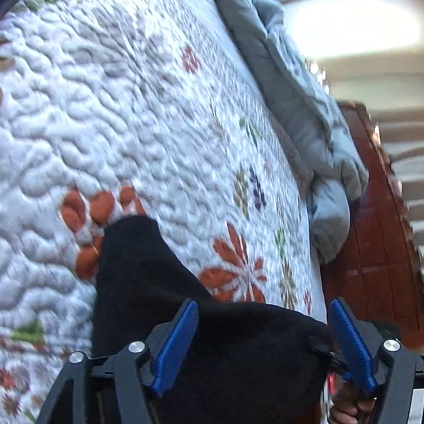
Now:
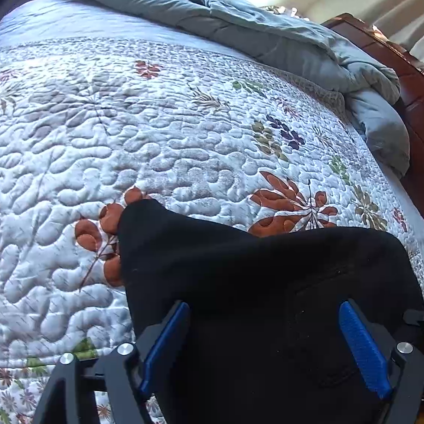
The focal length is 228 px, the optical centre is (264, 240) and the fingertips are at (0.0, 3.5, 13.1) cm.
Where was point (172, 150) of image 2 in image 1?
[173, 164]
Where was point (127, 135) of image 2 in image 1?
[145, 122]
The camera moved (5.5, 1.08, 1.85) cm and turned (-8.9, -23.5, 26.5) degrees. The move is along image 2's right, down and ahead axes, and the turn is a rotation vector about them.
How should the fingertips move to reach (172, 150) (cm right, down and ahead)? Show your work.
Same point in image 1: (173, 164)
Lens distortion: noticeable, but triangulation still works here
With the camera's turn undone = (173, 164) rotated by (8.9, 23.5, -26.5) degrees = (236, 160)
Shift in x = 236 − 172 = 64 px
Pixels from centre = 236 − 264 = -28 px
Depth = (focal length × move right − pixels from centre × move ahead) ÷ shift = (228 × 5.5 − (-28) × 1.85) ÷ 64 = (1254 − (-51.8)) ÷ 64 = 1305.8 ÷ 64 = 20.4 cm
Right of the camera ≈ -9.3 cm
Down from the camera ≈ -9.1 cm
From the fingertips = (right, down, depth) − fingertips = (-9.3, -9.1, 20.4) − (0.0, 3.5, 13.1) = (-9.3, -12.6, 7.3) cm
If I closed now, would that point be between the fingertips? no
